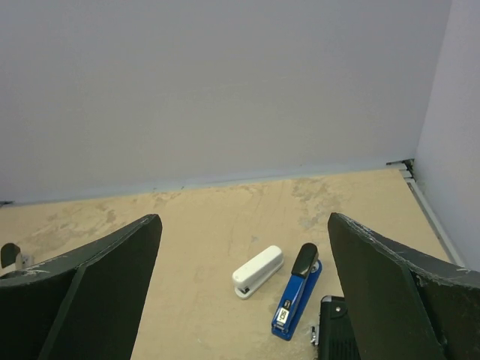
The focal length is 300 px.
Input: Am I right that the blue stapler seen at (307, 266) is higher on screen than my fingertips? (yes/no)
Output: No
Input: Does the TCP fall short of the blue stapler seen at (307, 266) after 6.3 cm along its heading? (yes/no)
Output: Yes
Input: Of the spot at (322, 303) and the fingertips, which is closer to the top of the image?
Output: The fingertips
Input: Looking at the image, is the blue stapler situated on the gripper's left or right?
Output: Right
